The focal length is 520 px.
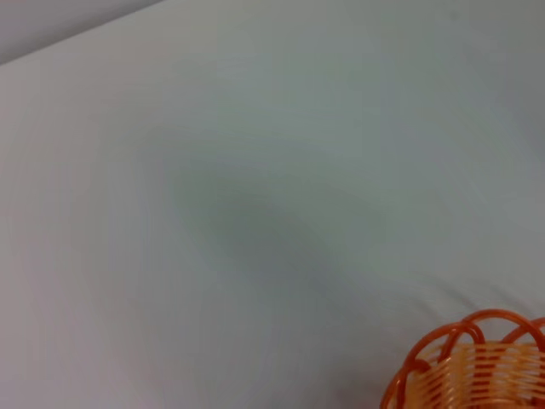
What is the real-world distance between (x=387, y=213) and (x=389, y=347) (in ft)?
0.27

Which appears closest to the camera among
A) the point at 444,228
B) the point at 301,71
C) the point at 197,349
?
the point at 197,349

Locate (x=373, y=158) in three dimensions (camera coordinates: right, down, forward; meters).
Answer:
(0.067, -0.031, 0.327)

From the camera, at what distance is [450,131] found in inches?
13.84

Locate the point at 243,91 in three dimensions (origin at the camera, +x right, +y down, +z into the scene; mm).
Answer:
(-15, -77, 347)

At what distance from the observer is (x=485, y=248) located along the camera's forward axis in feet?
0.97

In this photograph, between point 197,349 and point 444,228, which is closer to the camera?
point 197,349

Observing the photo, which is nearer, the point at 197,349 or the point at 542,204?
the point at 197,349

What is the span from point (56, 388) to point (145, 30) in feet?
0.82

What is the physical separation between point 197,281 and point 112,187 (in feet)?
0.24

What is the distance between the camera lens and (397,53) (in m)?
0.40

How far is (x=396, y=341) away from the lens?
10.02 inches

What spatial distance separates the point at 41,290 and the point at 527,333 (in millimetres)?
238

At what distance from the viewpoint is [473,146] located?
0.34m

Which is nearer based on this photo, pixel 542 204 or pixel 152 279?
pixel 152 279

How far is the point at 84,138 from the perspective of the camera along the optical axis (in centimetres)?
30.4

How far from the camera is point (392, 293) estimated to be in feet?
0.89

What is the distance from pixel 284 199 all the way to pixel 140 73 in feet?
0.44

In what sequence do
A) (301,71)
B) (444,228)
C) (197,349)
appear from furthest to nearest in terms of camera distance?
1. (301,71)
2. (444,228)
3. (197,349)

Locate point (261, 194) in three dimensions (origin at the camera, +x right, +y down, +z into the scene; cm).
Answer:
(-0.3, -0.7, 29.7)

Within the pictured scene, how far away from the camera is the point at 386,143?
336 mm

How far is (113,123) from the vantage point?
31.4cm

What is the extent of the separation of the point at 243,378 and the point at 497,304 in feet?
0.46
